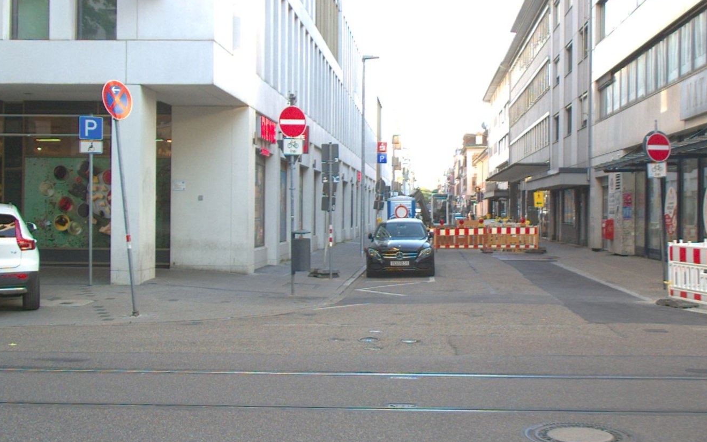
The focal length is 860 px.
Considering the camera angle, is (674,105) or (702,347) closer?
(702,347)

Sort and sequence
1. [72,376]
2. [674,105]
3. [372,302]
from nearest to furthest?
[72,376]
[372,302]
[674,105]

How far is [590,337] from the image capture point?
10.9 metres

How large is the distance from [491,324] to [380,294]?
561 cm

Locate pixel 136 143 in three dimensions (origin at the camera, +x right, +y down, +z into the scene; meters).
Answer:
(-4.29, -1.46, 17.40)

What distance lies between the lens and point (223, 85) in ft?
58.6

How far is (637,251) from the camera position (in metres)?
30.3

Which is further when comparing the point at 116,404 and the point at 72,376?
the point at 72,376

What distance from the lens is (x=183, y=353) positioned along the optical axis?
32.1 feet

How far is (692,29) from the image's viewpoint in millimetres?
23008

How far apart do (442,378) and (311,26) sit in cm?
2491

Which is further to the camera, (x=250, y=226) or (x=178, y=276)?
(x=250, y=226)

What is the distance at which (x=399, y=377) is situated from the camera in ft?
27.1

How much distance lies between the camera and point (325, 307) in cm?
1502

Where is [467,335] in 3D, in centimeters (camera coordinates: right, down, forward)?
(149, 142, 1119)

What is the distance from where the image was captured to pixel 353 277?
22.3 metres

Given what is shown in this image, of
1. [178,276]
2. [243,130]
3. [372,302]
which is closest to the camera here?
[372,302]

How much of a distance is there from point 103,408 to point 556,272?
18.6 m

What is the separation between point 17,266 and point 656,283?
44.7ft

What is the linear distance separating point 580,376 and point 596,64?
28.9m

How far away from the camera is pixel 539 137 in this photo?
54267mm

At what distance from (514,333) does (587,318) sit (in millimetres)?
2255

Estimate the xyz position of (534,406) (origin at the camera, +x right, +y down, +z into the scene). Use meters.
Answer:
(1.47, 1.44, 6.98)
